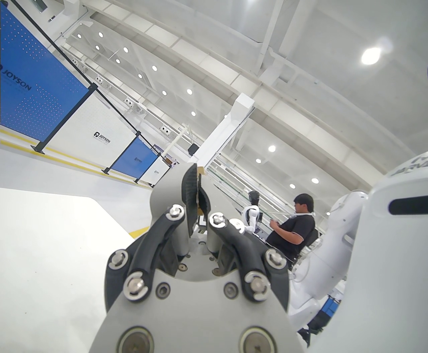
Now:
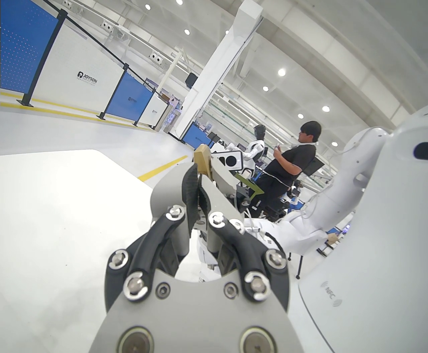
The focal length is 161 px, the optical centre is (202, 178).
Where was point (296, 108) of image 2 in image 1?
[287, 179]
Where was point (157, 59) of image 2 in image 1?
[166, 131]
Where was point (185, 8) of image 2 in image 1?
[193, 97]
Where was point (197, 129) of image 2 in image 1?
hidden
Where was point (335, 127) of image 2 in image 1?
[326, 198]
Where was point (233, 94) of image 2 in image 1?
[230, 163]
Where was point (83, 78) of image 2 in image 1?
[98, 137]
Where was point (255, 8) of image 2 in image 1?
[249, 101]
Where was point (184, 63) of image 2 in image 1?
[189, 135]
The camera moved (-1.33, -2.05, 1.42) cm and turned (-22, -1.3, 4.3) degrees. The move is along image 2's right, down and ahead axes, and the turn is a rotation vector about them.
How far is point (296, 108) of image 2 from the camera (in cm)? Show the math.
Same point in image 1: (287, 179)
Lens distortion: small
With the camera's turn undone = (287, 179) rotated by (22, 1.3, -4.3) degrees = (297, 106)
Disparity in y = 106 - 108 = -2 px, too small to triangulate
Depth ≈ 662.3 cm
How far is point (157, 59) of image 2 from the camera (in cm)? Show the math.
Same point in image 1: (166, 131)
Lens distortion: small
With the camera's turn undone = (166, 131) rotated by (22, 1.3, -4.3) degrees = (156, 55)
Disparity in y = 55 - 59 = -4 px, too small to triangulate
Depth ≈ 649.0 cm
